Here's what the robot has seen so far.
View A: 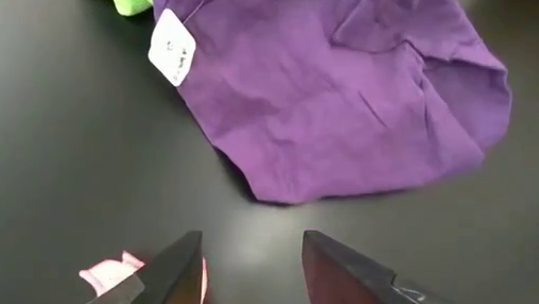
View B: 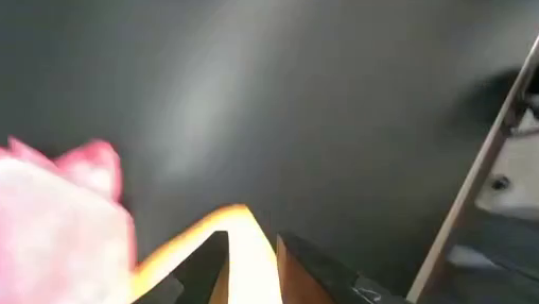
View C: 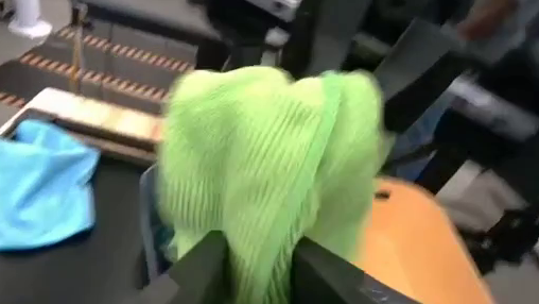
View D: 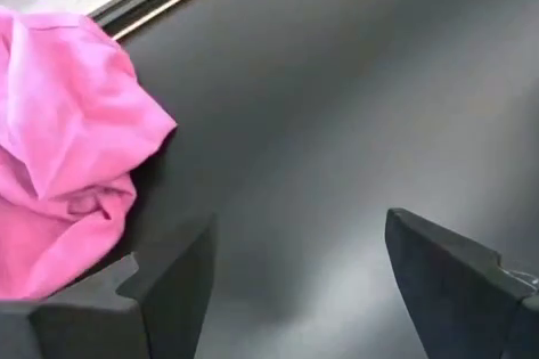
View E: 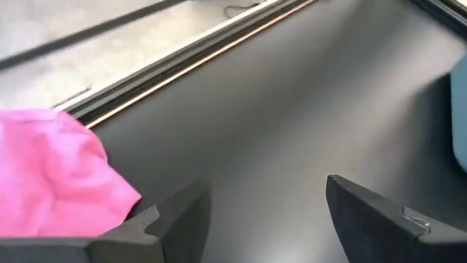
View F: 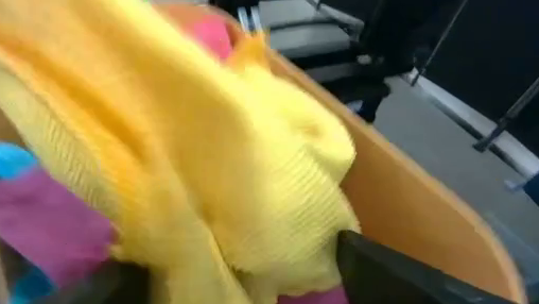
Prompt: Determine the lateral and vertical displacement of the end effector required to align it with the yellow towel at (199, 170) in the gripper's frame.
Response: Left by 16 millimeters / up by 27 millimeters

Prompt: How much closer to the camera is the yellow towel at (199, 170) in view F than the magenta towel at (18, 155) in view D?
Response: 143 millimeters

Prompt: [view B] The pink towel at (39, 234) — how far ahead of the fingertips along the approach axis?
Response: Approximately 82 millimeters

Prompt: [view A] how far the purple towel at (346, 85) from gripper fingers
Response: Approximately 171 millimeters

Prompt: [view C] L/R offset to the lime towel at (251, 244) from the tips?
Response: Left by 2 millimeters

